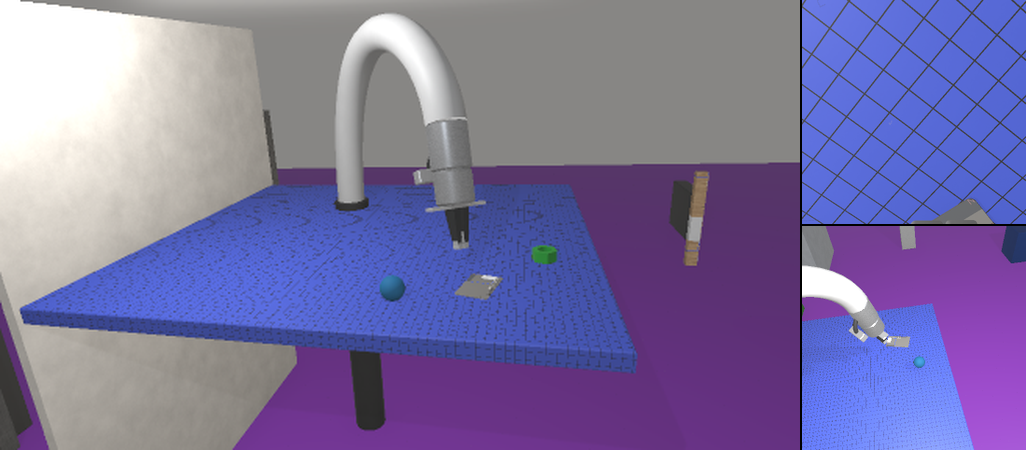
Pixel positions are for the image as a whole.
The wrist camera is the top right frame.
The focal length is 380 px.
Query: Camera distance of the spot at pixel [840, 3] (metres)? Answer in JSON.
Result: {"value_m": 0.141}
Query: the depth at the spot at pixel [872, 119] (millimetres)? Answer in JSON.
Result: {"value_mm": 155}
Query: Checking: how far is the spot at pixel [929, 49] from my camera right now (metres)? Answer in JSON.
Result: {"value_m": 0.145}
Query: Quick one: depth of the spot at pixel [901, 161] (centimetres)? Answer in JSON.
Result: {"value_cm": 16.1}
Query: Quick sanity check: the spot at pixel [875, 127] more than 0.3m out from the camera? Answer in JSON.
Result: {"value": false}
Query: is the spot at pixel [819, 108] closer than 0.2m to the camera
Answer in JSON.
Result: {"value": true}
